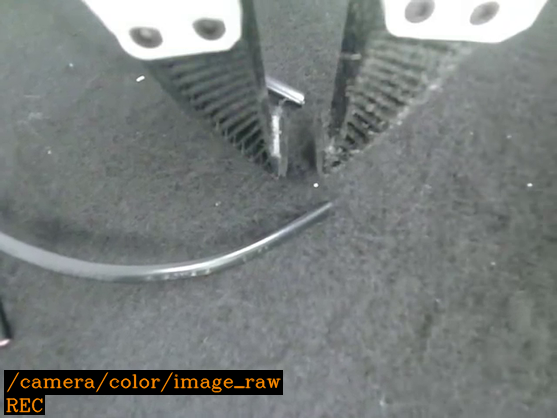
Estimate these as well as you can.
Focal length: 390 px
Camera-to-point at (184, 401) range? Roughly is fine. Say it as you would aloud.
Ten centimetres
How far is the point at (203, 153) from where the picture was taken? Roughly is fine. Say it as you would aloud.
Thirteen centimetres
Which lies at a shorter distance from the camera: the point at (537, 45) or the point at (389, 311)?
The point at (389, 311)
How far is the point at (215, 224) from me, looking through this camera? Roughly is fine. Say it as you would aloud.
Twelve centimetres
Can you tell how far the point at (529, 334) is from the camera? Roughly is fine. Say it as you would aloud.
Eleven centimetres
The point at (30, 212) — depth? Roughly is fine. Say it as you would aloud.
Twelve centimetres
